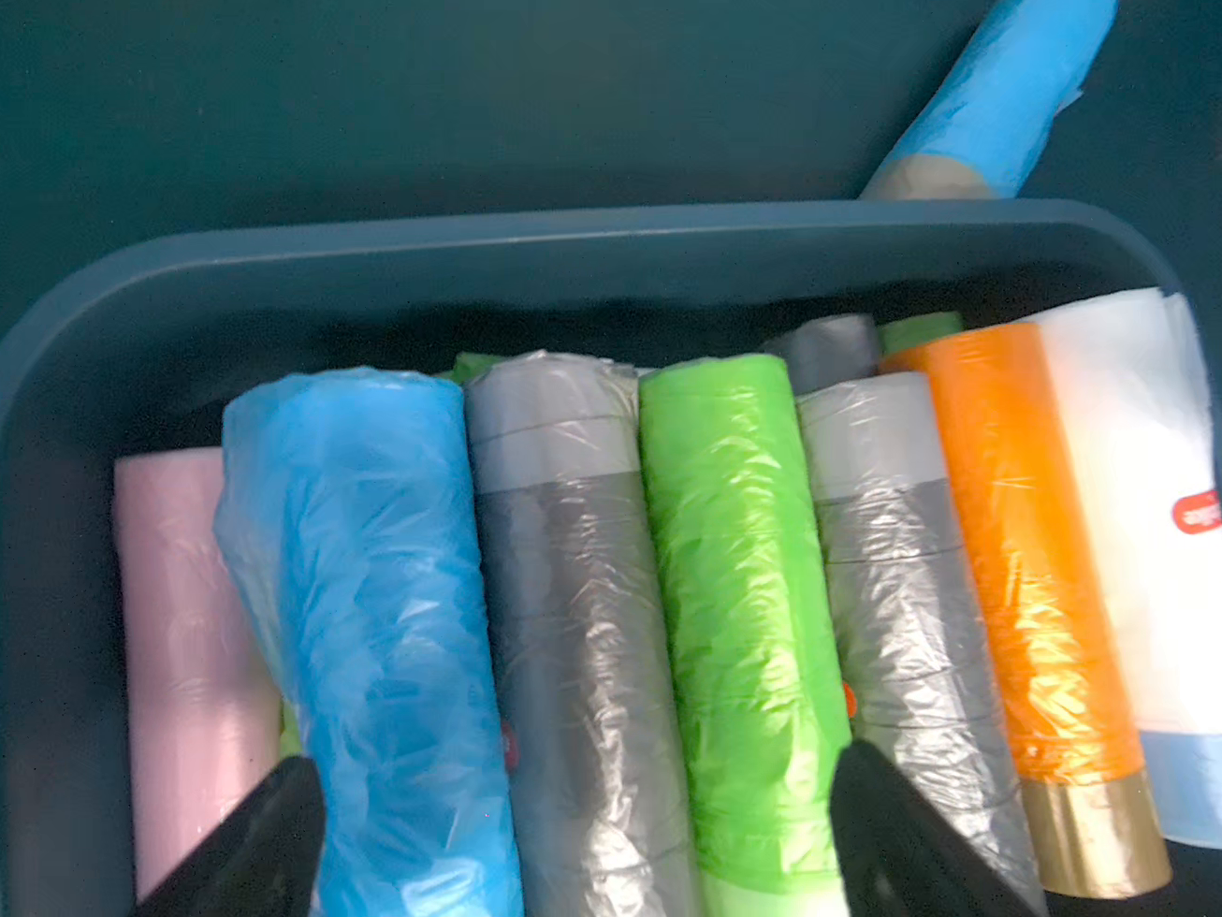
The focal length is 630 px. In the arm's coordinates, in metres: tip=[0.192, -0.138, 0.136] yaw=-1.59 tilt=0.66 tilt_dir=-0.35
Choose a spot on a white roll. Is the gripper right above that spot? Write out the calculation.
White roll: at (1139, 529)
Where the gripper would land: (515, 674)
Gap right in the image ≈ 0.176 m
Gap up in the image ≈ 0.027 m
Image right, in the arm's axes = (cos(yaw), sin(yaw)) = (cos(-1.59), sin(-1.59)) = (-0.019, -1.000)
Image up, in the arm's axes = (-sin(yaw), cos(yaw)) = (1.000, -0.019)
Move = gap right × image right + gap up × image up = 0.176 × (-0.019, -1.000) + 0.027 × (1.000, -0.019) = (0.024, -0.177) m
New position = tip + move = (0.192, -0.138) + (0.024, -0.177) = (0.216, -0.315) m
Distance to move = √(0.024² + (-0.177)²) = 0.179 m
Lined up (within 0.02 m)? 0.179 ≥ 0.02, so no
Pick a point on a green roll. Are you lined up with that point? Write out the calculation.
Green roll: at (731, 577)
Where the gripper would land: (515, 674)
Gap right in the image ≈ 0.051 m
Gap up in the image ≈ 0.019 m
Image right, in the arm's axes = (cos(yaw), sin(yaw)) = (cos(-1.59), sin(-1.59)) = (-0.019, -1.000)
Image up, in the arm's axes = (-sin(yaw), cos(yaw)) = (1.000, -0.019)
Move = gap right × image right + gap up × image up = 0.051 × (-0.019, -1.000) + 0.019 × (1.000, -0.019) = (0.018, -0.051) m
New position = tip + move = (0.192, -0.138) + (0.018, -0.051) = (0.210, -0.189) m
Distance to move = √(0.018² + (-0.051)²) = 0.054 m
Lined up (within 0.02 m)? 0.054 ≥ 0.02, so no
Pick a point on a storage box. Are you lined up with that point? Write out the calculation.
Storage box: at (557, 227)
Where the gripper would land: (515, 674)
Gap right in the image ≈ 0.010 m
Gap up in the image ≈ 0.100 m
Image right, in the arm's axes = (cos(yaw), sin(yaw)) = (cos(-1.59), sin(-1.59)) = (-0.019, -1.000)
Image up, in the arm's axes = (-sin(yaw), cos(yaw)) = (1.000, -0.019)
Move = gap right × image right + gap up × image up = 0.010 × (-0.019, -1.000) + 0.100 × (1.000, -0.019) = (0.100, -0.012) m
New position = tip + move = (0.192, -0.138) + (0.100, -0.012) = (0.292, -0.150) m
Distance to move = √(0.100² + (-0.012)²) = 0.101 m
Lined up (within 0.02 m)? 0.101 ≥ 0.02, so no
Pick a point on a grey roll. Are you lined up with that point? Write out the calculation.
Grey roll: at (565, 577)
Where the gripper would land: (515, 674)
Gap right in the image ≈ 0.011 m
Gap up in the image ≈ 0.019 m
Image right, in the arm's axes = (cos(yaw), sin(yaw)) = (cos(-1.59), sin(-1.59)) = (-0.019, -1.000)
Image up, in the arm's axes = (-sin(yaw), cos(yaw)) = (1.000, -0.019)
Move = gap right × image right + gap up × image up = 0.011 × (-0.019, -1.000) + 0.019 × (1.000, -0.019) = (0.019, -0.011) m
New position = tip + move = (0.192, -0.138) + (0.019, -0.011) = (0.211, -0.149) m
Distance to move = √(0.019² + (-0.011)²) = 0.022 m
Lined up (within 0.02 m)? 0.022 ≥ 0.02, so no
